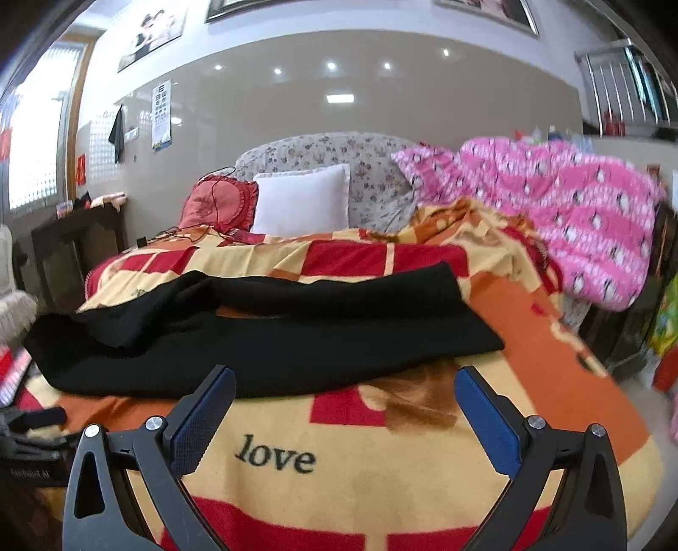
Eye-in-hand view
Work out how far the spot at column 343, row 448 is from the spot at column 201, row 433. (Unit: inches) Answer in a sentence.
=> The vector from the spot at column 343, row 448 to the spot at column 201, row 433 has a length of 4.3 inches.
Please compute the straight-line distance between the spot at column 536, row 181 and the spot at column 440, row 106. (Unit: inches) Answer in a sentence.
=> A string stretched from the spot at column 536, row 181 to the spot at column 440, row 106 would measure 31.4 inches.
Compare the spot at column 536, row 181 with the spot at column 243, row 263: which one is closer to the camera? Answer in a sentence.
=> Between the spot at column 536, row 181 and the spot at column 243, row 263, the one more in the foreground is the spot at column 243, row 263.
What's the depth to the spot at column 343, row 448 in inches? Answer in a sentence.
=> Relative to the camera, the spot at column 343, row 448 sits at a depth of 5.9 inches.
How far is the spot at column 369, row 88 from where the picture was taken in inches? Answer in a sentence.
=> Measured from the camera, the spot at column 369, row 88 is 44.1 inches away.
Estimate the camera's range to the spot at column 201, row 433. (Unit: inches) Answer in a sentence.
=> The distance between the camera and the spot at column 201, row 433 comes out to 2.8 inches.
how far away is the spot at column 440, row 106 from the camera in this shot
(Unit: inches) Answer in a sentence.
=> The spot at column 440, row 106 appears at a camera distance of 44.2 inches.
